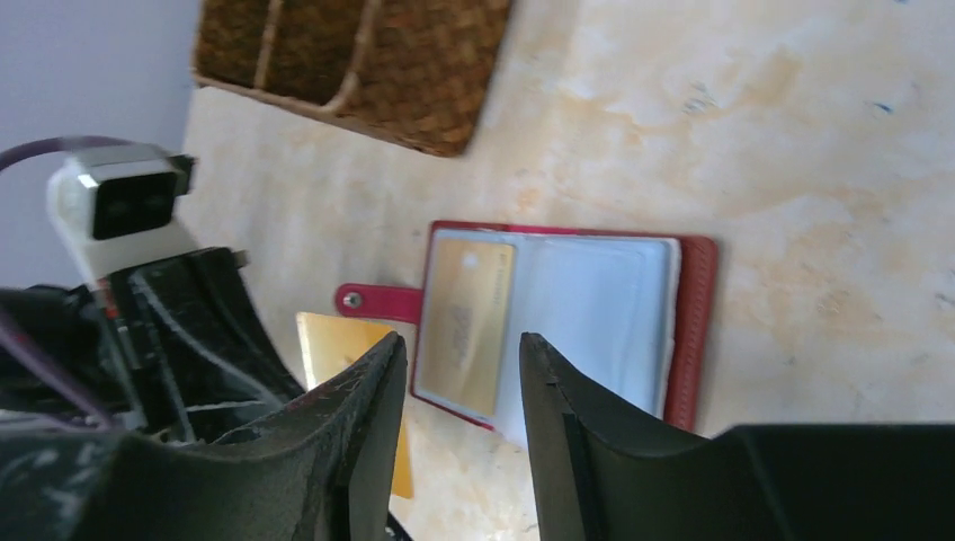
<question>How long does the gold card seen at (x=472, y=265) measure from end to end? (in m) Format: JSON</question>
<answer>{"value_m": 0.086}</answer>
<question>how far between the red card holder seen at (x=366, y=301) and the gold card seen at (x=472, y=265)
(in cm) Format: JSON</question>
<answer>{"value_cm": 7.8}</answer>
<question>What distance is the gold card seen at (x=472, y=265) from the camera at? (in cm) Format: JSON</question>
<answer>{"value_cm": 25.4}</answer>
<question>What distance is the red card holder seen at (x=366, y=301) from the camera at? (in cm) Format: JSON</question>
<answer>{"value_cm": 29.3}</answer>
